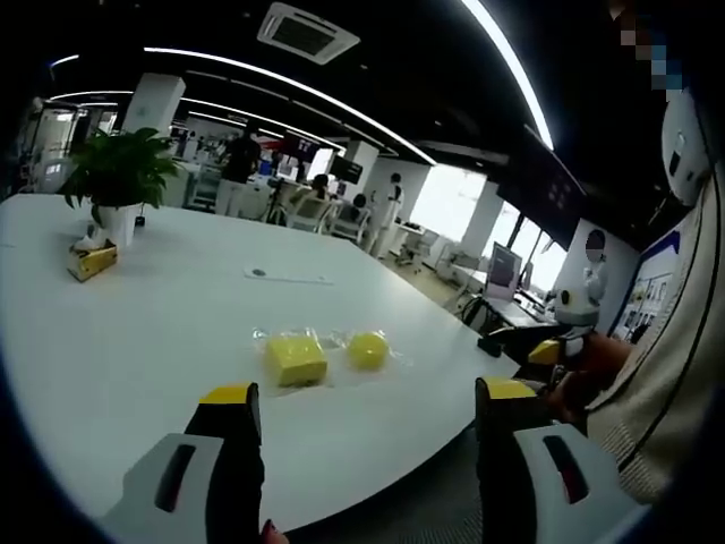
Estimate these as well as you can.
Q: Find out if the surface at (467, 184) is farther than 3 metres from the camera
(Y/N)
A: Y
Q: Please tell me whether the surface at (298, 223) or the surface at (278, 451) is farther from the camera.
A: surface at (298, 223)
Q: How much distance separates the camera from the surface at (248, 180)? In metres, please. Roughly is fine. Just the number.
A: 2.8
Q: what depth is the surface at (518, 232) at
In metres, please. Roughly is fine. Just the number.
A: 1.0
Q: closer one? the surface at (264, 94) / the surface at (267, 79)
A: surface at (267, 79)
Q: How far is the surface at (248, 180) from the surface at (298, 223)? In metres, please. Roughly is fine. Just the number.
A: 1.0
